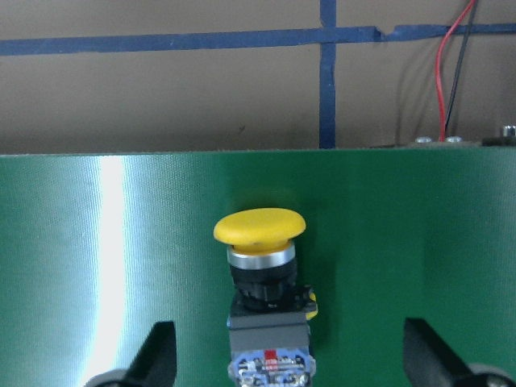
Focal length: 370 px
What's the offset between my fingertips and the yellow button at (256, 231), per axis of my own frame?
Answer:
Left: 1.3cm; up: 4.1cm; forward: 0.5cm.
